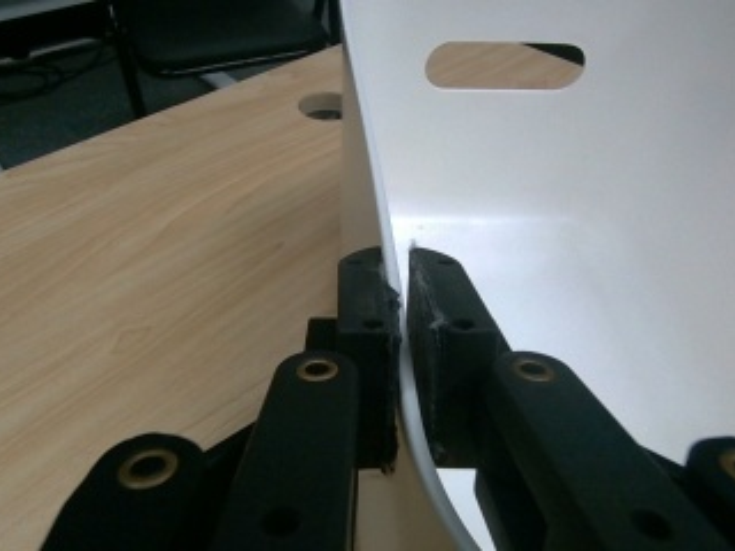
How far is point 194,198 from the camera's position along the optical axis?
331 millimetres

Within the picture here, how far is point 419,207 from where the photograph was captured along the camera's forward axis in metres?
0.31

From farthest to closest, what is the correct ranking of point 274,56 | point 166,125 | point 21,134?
point 21,134 > point 274,56 > point 166,125

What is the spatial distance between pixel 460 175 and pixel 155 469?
267mm

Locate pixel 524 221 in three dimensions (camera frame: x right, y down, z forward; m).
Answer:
(0.097, -0.033, 0.311)

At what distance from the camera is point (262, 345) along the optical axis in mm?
253

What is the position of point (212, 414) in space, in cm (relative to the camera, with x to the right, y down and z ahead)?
(-7.1, 6.4, 22.5)

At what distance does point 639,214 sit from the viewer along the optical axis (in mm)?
278

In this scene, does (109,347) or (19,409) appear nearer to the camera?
(19,409)

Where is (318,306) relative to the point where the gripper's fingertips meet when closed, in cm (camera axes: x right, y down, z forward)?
(-3.2, 0.9, 15.8)

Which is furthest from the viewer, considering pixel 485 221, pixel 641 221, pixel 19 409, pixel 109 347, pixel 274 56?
pixel 274 56

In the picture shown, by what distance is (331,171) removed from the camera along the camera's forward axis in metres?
0.36

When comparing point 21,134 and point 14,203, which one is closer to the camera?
point 14,203

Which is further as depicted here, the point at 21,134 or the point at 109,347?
the point at 21,134

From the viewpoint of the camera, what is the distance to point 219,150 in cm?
37.2

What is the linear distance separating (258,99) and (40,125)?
139.5 cm

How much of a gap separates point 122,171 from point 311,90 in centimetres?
18.0

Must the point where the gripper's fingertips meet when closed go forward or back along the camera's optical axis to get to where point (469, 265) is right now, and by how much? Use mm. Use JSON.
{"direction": "forward", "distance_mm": 175}

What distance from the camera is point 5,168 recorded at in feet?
4.28

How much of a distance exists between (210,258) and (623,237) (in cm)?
23.9

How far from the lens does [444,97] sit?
0.888ft

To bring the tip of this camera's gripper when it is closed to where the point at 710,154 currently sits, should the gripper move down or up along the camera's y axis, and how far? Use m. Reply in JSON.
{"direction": "up", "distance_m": 0.065}

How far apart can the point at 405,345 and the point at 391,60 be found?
20.5 cm

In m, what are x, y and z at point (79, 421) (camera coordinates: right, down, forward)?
(-0.130, 0.066, 0.219)

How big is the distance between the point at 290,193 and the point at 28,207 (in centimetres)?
17.1

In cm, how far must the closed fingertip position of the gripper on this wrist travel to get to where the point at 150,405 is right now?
16.3

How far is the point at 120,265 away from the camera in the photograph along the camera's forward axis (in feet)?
0.94
